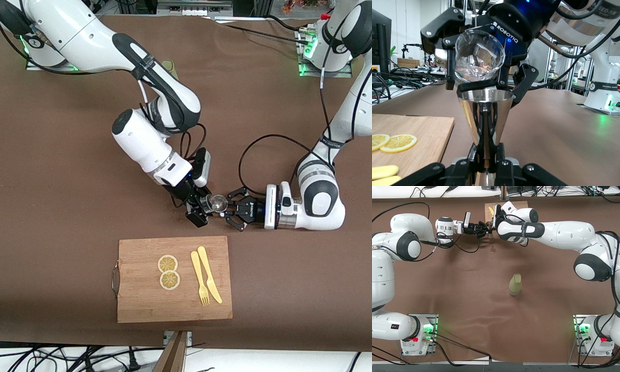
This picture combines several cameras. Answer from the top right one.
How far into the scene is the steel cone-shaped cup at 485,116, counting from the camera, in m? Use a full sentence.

Looking through the camera, the steel cone-shaped cup at 485,116 is about 0.108 meters away.

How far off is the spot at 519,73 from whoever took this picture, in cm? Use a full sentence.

In this image, the depth of the spot at 519,73 is roughly 20.6 centimeters.

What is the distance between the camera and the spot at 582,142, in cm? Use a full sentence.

The distance from the camera to the spot at 582,142 is 40.8 centimeters.

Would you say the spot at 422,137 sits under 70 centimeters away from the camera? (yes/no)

yes

